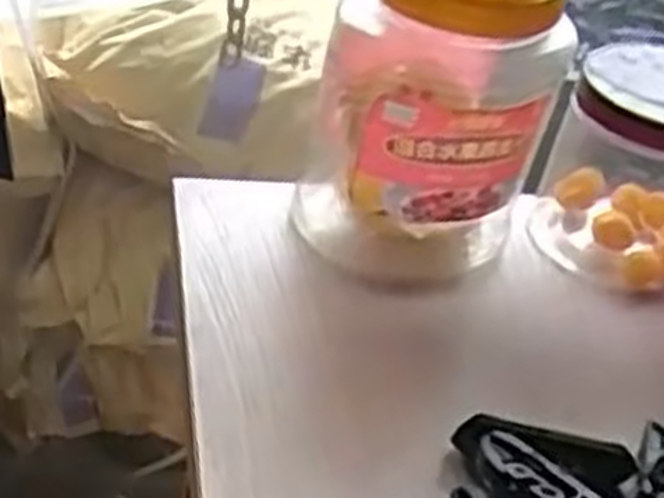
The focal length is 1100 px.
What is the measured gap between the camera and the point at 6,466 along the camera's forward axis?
4.232 ft

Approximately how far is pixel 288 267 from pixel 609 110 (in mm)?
177

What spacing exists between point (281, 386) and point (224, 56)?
23.89 inches

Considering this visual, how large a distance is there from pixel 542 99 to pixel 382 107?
0.08 m

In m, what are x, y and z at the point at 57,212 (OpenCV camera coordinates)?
(-0.317, -0.043, 1.244)

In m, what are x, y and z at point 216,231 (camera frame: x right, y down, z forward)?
(-0.064, -0.010, 0.607)

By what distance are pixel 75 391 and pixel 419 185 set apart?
0.88 meters

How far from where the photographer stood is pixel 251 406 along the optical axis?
52.5 cm

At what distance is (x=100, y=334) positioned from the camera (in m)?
1.22

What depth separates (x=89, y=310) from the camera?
3.910 feet

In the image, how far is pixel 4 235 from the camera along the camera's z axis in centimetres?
120.7

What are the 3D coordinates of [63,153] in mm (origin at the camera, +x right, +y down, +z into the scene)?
(-282, -101, 1132)

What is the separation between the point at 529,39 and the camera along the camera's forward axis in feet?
1.77

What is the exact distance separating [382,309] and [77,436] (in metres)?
0.88

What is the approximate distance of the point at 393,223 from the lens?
0.59 m

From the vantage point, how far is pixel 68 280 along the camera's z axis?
1.26 metres

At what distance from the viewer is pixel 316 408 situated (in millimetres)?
542
